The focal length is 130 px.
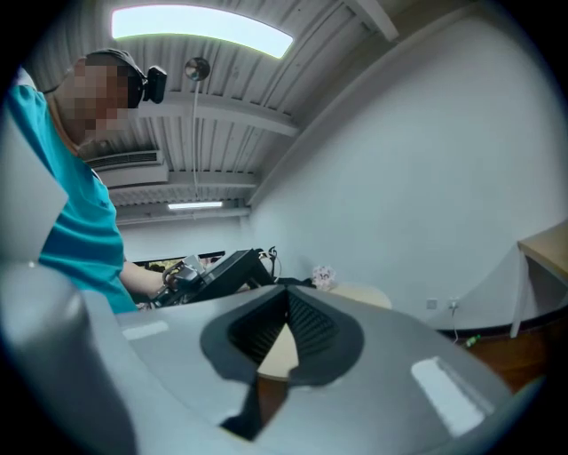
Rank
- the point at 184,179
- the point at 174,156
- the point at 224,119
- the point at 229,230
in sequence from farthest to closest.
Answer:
the point at 229,230 > the point at 184,179 > the point at 174,156 > the point at 224,119

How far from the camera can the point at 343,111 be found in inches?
44.46

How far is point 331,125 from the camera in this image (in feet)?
4.27

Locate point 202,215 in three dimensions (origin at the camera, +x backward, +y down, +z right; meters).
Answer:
(-3.274, -0.233, -2.186)

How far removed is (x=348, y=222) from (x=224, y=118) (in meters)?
1.73

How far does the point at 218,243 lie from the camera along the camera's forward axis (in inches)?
153.13

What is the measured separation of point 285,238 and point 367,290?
1740 mm

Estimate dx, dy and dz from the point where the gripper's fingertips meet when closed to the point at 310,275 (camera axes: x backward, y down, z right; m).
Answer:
(-1.786, 0.697, 0.385)

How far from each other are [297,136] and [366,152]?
0.97m

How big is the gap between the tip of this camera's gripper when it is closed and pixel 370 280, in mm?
1419

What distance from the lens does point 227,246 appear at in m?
3.99

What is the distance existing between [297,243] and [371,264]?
3.751 feet

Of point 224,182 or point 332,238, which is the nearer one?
point 332,238

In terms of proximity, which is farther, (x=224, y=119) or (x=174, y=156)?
(x=174, y=156)

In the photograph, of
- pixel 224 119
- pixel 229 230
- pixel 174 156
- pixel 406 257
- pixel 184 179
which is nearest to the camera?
pixel 406 257

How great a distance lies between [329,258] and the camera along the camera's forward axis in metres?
1.57

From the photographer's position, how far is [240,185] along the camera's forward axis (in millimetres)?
2750

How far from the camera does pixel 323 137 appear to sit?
1428 millimetres

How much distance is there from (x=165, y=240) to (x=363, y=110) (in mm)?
5054

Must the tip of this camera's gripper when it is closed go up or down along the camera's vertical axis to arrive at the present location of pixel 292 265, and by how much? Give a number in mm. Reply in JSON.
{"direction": "down", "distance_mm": 653}

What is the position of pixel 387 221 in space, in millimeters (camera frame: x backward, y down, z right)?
(-985, -21, 878)

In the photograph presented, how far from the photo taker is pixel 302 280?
80.89 inches

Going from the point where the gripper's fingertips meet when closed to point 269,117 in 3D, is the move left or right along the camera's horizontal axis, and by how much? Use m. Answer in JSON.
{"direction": "left", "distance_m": 0.176}

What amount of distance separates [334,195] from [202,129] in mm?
1974

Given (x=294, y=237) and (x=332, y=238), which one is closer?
(x=332, y=238)

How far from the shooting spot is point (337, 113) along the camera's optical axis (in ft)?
3.92

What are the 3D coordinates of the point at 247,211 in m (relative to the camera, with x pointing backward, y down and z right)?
(-3.845, -0.385, -1.094)
